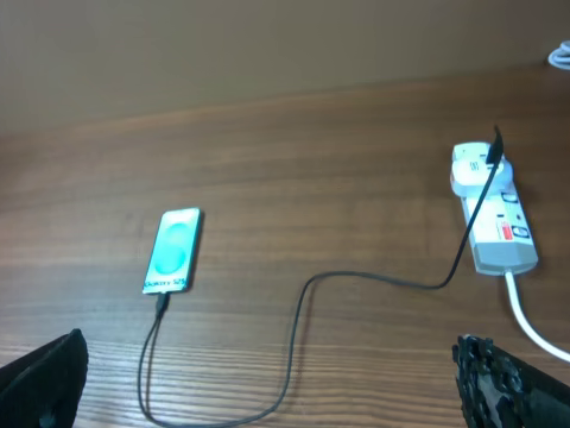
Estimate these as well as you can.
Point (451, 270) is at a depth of 0.478 m.
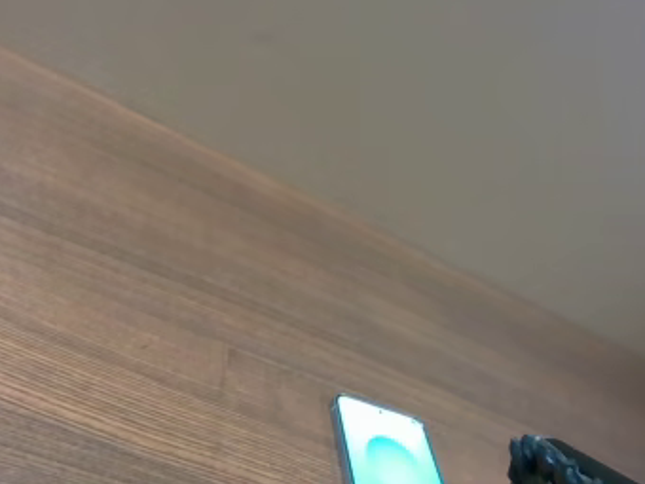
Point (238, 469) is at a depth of 0.315 m.
